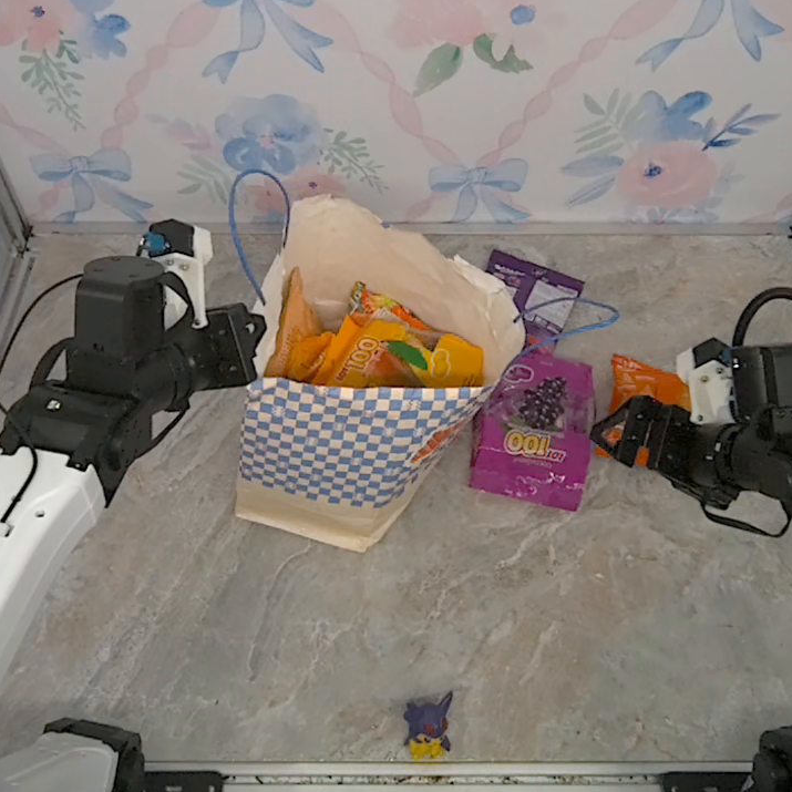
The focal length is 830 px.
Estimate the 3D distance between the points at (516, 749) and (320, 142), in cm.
78.2
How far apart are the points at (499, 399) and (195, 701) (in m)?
0.462
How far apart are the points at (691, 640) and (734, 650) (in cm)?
4.3
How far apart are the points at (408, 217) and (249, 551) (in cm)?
56.8
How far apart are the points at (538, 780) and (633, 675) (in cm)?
14.1
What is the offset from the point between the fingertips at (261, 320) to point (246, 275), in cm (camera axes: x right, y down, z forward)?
-1.3, -4.3, -1.1
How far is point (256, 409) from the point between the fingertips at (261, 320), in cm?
8.7
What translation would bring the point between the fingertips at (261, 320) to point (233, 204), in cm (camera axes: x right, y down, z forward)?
-2.1, -10.5, -4.3
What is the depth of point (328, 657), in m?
0.847
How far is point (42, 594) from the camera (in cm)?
49.6
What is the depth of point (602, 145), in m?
1.167
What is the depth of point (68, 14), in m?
1.003
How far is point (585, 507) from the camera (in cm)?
95.4
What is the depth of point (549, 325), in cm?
110.1
